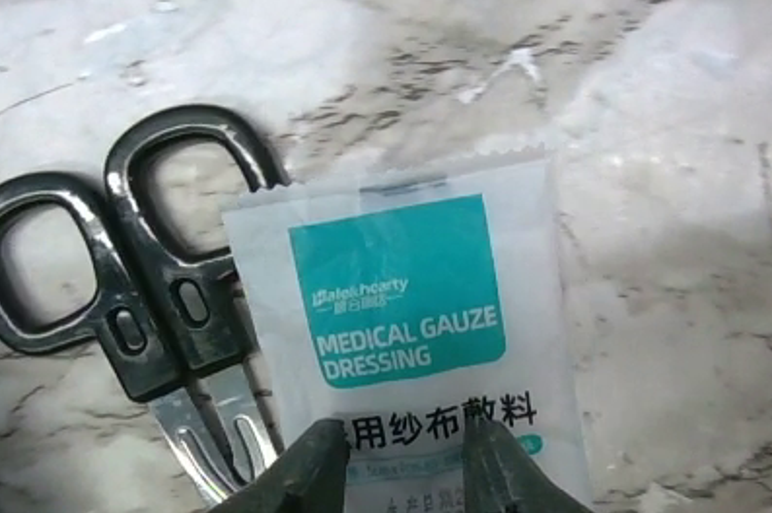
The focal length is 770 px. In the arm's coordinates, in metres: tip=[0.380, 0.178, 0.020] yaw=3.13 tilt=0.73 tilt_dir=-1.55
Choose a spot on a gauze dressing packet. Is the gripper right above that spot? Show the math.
Gauze dressing packet: pixel (403, 294)
Spot straight below the gripper: (404, 431)
Offset right in the picture ≈ 0.000 m
Offset up in the picture ≈ 0.027 m
Picture right, in the arm's axes = (cos(yaw), sin(yaw)) = (cos(3.13), sin(3.13)) = (-1.000, 0.012)
Picture up, in the arm's axes = (-sin(yaw), cos(yaw)) = (-0.012, -1.000)
Move = offset right * picture right + offset up * picture up = 0.000 * (-1.000, 0.012) + 0.027 * (-0.012, -1.000) = (0.000, -0.027) m
New position = tip + move = (0.380, 0.178) + (0.000, -0.027) = (0.380, 0.151) m
Length of the move = sqrt(0.000^2 + (-0.027)^2) = 0.027 m
Lined up (within 0.02 m)? 0.027 >= 0.02, so no
